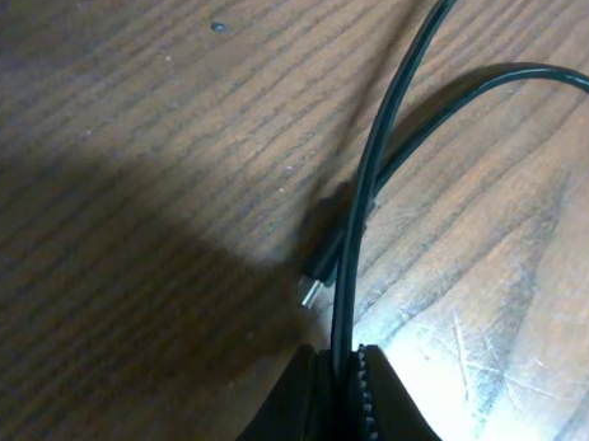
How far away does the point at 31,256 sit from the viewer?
0.309ft

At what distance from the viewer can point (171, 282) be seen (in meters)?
0.10

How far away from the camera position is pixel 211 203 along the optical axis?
10.4 cm

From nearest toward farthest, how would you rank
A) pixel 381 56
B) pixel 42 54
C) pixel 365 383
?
pixel 365 383 → pixel 42 54 → pixel 381 56

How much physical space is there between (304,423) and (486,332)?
0.08 meters

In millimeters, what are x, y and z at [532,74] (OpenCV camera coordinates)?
(79, -49, 129)

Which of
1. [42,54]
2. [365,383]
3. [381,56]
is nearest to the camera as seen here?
[365,383]

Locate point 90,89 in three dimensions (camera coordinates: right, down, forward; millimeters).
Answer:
(-46, -30, 99)

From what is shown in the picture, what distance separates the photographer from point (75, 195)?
0.10m

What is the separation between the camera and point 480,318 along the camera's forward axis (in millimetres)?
119

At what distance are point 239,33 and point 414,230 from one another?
2.79 inches

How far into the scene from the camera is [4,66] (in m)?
0.10

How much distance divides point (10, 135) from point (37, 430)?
63mm

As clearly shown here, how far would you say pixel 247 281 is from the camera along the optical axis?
0.10 m

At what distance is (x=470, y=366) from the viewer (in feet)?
0.38

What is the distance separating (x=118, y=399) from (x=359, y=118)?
9.1 cm

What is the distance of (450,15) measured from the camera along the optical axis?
125 millimetres

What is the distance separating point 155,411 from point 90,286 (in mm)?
32

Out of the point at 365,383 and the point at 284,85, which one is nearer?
the point at 365,383

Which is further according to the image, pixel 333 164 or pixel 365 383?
pixel 333 164

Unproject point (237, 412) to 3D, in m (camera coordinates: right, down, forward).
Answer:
(-0.014, 0.046, 0.101)

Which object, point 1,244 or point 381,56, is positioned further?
point 381,56
